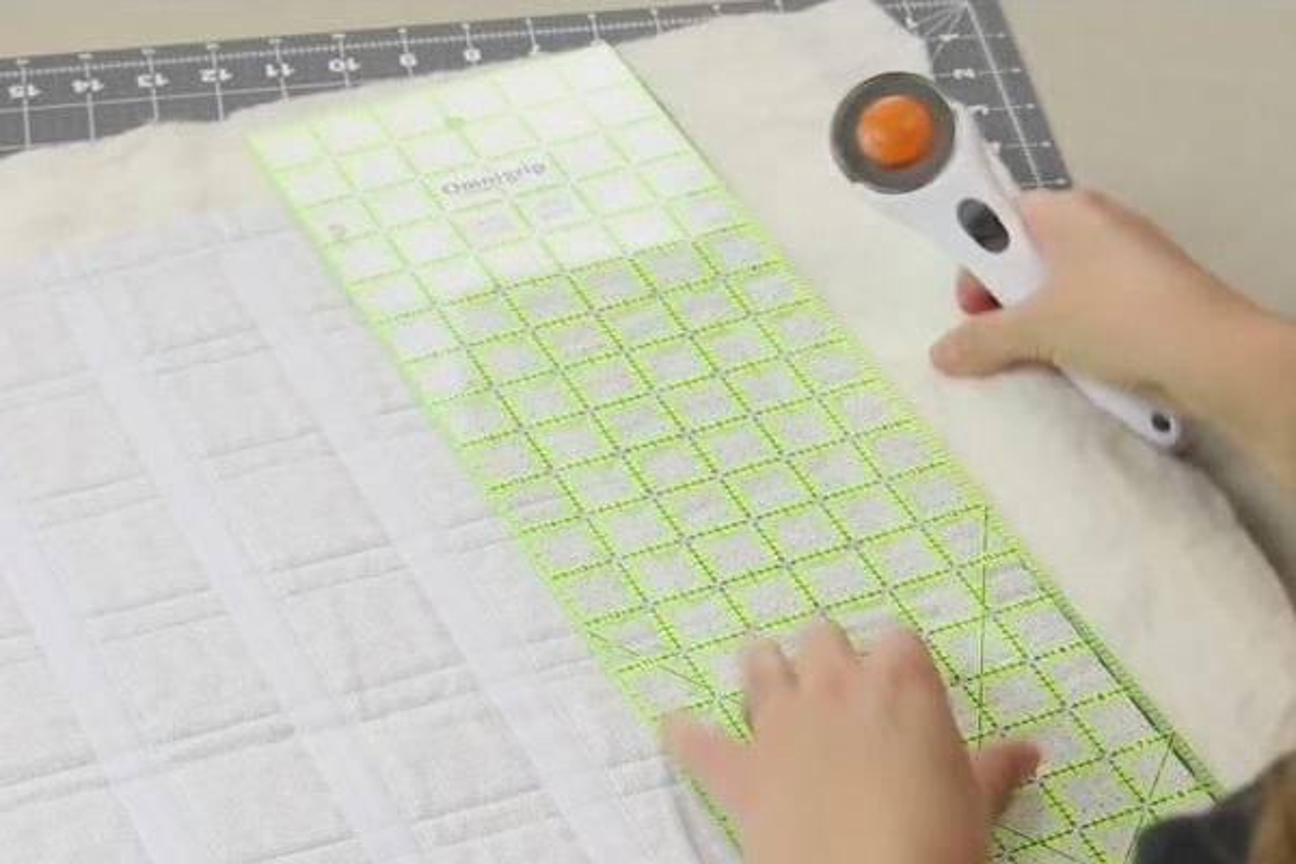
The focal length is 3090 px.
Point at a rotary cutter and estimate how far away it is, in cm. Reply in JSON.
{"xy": [957, 206], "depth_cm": 116.3}
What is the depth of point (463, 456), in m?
1.135
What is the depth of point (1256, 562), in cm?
111.9
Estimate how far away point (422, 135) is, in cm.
125.0
